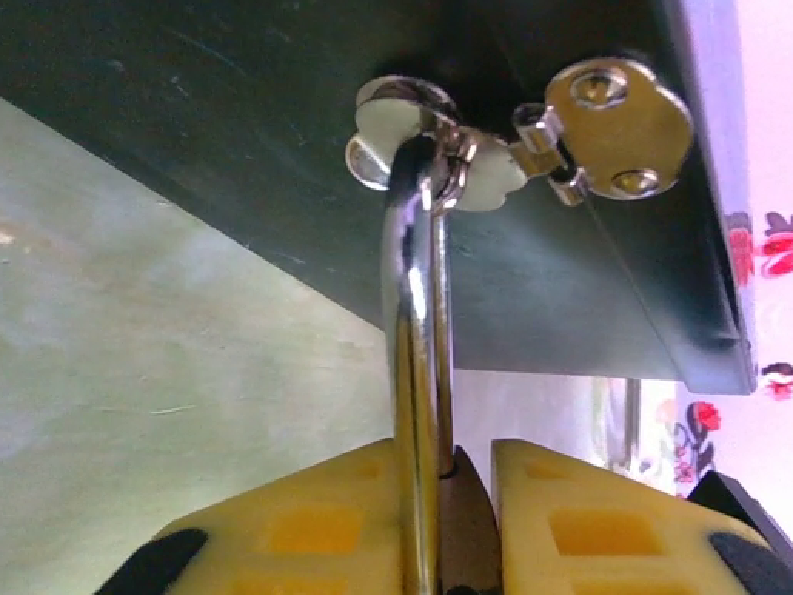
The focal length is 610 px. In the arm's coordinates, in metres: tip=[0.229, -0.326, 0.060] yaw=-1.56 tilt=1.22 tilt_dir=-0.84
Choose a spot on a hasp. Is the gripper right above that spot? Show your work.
Hasp: at (608, 128)
Spot straight below the gripper: (236, 411)
Error right in the picture ≈ -0.028 m (as if seen from straight overhead; perspective puts the point's pixel right of the landing spot)
Error up in the picture ≈ 0.036 m
Picture right, in the arm's axes = (cos(yaw), sin(yaw)) = (cos(-1.56), sin(-1.56)) = (0.011, -1.000)
Picture up, in the arm's axes = (-sin(yaw), cos(yaw)) = (1.000, 0.011)
Move = error right * picture right + error up * picture up = -0.028 * (0.011, -1.000) + 0.036 * (1.000, 0.011) = (0.036, 0.028) m
Target = tip + move = (0.229, -0.326) + (0.036, 0.028) = (0.265, -0.298) m
Distance to move = sqrt(0.036^2 + 0.028^2) = 0.046 m
Lined up (within 0.02 m)? 0.046 >= 0.02, so no
